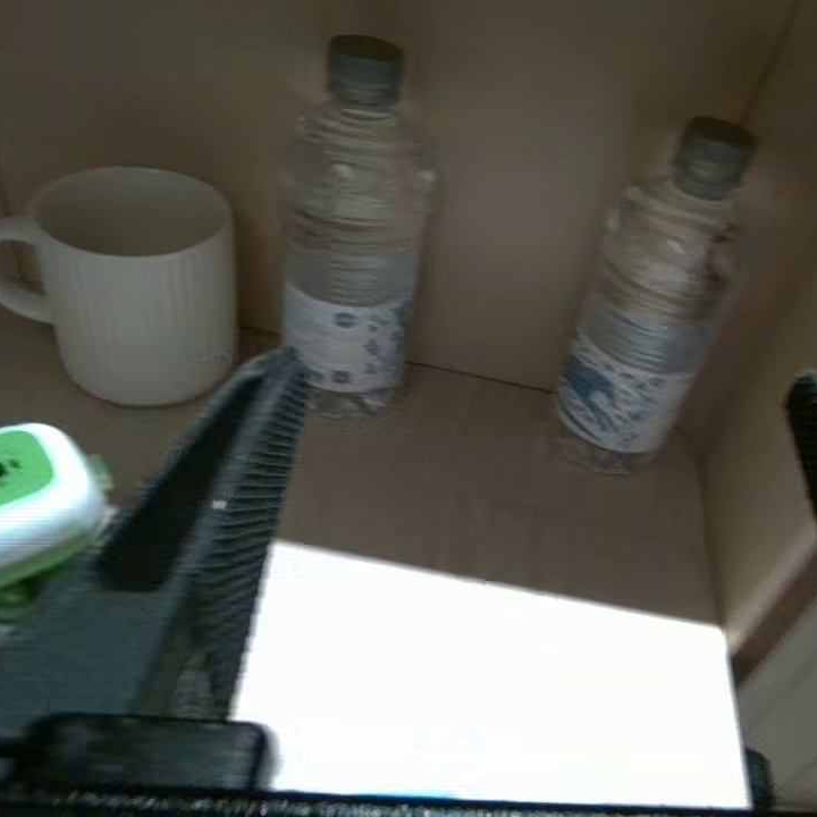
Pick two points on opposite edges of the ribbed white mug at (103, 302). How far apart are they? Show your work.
True size ~ 12.7 cm
Edge pixels: (100, 168), (106, 398)
Apparent size = sqrt((106 - 100)**2 + (398 - 168)**2) = 230 px
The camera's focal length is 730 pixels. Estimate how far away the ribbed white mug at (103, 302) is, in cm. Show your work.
Distance = focal length * true size / apparent size = 730 * 12.7 / 230 = 40.3 cm
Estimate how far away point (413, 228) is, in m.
0.37
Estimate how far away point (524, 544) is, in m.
0.38
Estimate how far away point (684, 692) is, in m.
0.32
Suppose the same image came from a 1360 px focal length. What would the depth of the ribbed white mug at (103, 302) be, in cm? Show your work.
Distance = focal length * true size / apparent size = 1360 * 12.7 / 230 = 75.1 cm
